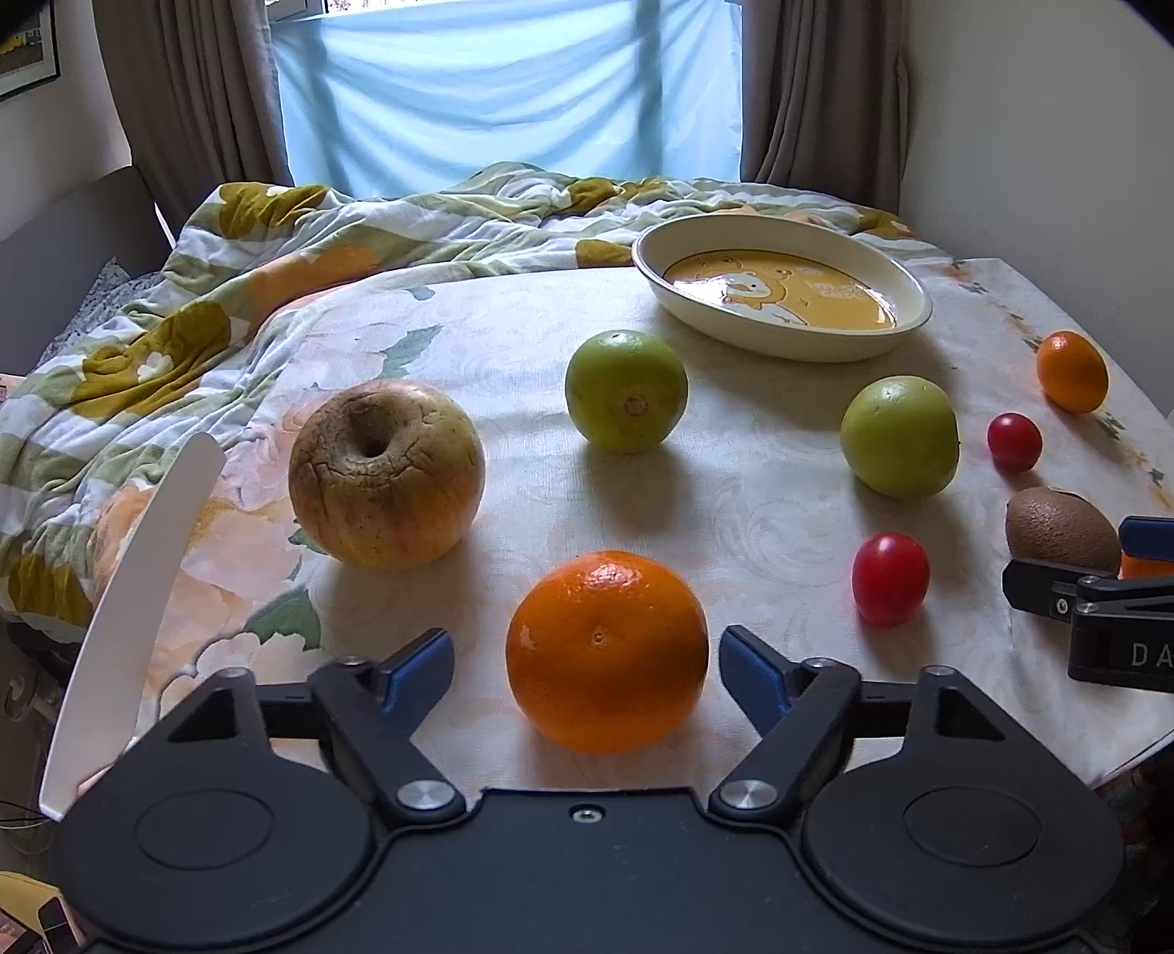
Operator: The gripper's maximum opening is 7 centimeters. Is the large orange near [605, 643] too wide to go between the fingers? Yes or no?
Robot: no
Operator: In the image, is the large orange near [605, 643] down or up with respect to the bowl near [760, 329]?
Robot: down
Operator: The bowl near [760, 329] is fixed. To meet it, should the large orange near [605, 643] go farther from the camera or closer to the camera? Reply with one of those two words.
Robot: farther
